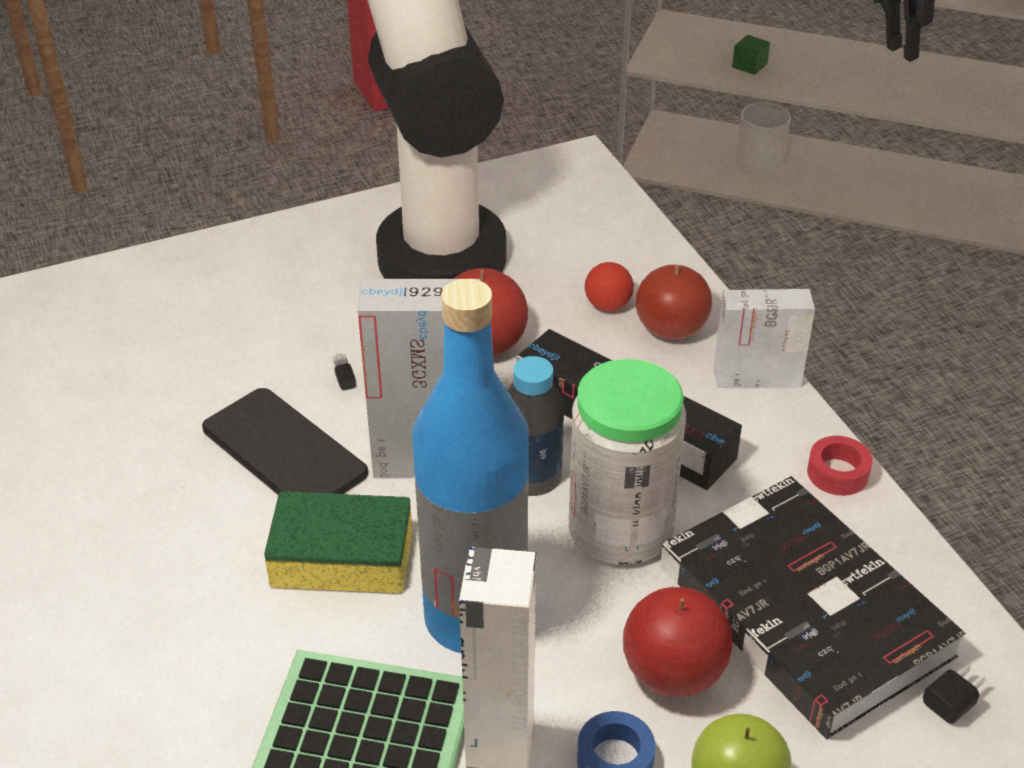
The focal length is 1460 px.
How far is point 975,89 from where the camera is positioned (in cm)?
256.8

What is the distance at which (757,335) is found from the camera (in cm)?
121.8

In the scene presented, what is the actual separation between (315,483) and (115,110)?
1998mm

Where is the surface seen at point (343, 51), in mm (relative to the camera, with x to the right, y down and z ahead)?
(-360, -710, 3120)

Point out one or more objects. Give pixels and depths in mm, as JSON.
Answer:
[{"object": "jar", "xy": [625, 461], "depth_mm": 1029}]

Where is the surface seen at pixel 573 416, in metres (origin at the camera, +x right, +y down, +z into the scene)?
(0.044, 0.023, 1.049)

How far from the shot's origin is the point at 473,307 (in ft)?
2.84

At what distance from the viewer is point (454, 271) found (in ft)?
4.35

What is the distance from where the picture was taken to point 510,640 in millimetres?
878

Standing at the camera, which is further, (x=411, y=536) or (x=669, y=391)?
(x=411, y=536)

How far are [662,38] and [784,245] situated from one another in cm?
45.2

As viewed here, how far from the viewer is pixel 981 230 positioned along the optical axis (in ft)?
8.63

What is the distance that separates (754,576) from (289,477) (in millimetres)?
375

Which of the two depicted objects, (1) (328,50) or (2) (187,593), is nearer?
(2) (187,593)

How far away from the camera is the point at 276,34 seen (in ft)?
10.42

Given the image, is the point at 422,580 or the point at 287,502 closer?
the point at 422,580

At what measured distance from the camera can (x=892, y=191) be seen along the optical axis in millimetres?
2721

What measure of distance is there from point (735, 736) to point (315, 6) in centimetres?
263.6
